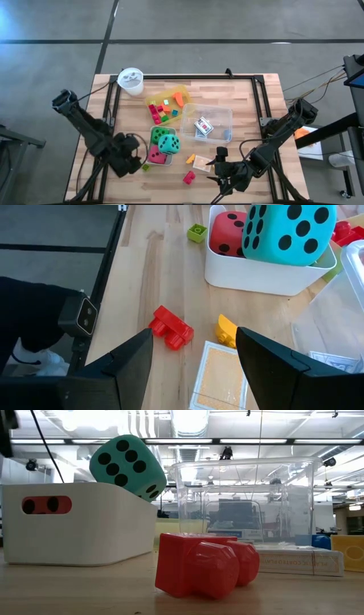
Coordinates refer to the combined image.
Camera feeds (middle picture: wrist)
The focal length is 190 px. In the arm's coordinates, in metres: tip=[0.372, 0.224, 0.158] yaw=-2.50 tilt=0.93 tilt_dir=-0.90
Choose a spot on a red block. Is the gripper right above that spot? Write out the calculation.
Red block: pixel (171, 327)
Spot straight below the gripper: (193, 385)
Error right in the picture ~ -0.029 m
Error up in the picture ~ 0.073 m
Picture right, in the arm's axes = (cos(yaw), sin(yaw)) = (cos(-2.50), sin(-2.50)) = (-0.801, -0.598)
Picture up, in the arm's axes = (-sin(yaw), cos(yaw)) = (0.598, -0.801)
Move = error right * picture right + error up * picture up = -0.029 * (-0.801, -0.598) + 0.073 * (0.598, -0.801) = (0.067, -0.041) m
New position = tip + move = (0.372, 0.224) + (0.067, -0.041) = (0.439, 0.183) m
Distance to move = sqrt(0.067**2 + (-0.041)**2) = 0.079 m
Lined up (within 0.02 m)? 0.079 >= 0.02, so no
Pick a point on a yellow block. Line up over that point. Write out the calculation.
Yellow block: pixel (227, 331)
Spot straight below the gripper: (193, 385)
Error right in the picture ~ 0.049 m
Error up in the picture ~ 0.069 m
Picture right, in the arm's axes = (cos(yaw), sin(yaw)) = (cos(-2.50), sin(-2.50)) = (-0.801, -0.598)
Picture up, in the arm's axes = (-sin(yaw), cos(yaw)) = (0.598, -0.801)
Move = error right * picture right + error up * picture up = 0.049 * (-0.801, -0.598) + 0.069 * (0.598, -0.801) = (0.002, -0.085) m
New position = tip + move = (0.372, 0.224) + (0.002, -0.085) = (0.374, 0.139) m
Distance to move = sqrt(0.002**2 + (-0.085)**2) = 0.085 m
Lined up before the move (within 0.02 m)? 0.085 >= 0.02, so no
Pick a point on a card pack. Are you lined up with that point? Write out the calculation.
Card pack: pixel (219, 376)
Spot straight below the gripper: (193, 385)
Error right in the picture ~ 0.033 m
Error up in the picture ~ 0.011 m
Picture right, in the arm's axes = (cos(yaw), sin(yaw)) = (cos(-2.50), sin(-2.50)) = (-0.801, -0.598)
Picture up, in the arm's axes = (-sin(yaw), cos(yaw)) = (0.598, -0.801)
Move = error right * picture right + error up * picture up = 0.033 * (-0.801, -0.598) + 0.011 * (0.598, -0.801) = (-0.020, -0.029) m
New position = tip + move = (0.372, 0.224) + (-0.020, -0.029) = (0.352, 0.195) m
Distance to move = sqrt((-0.020)**2 + (-0.029)**2) = 0.035 m
Lined up (within 0.02 m)? 0.035 >= 0.02, so no
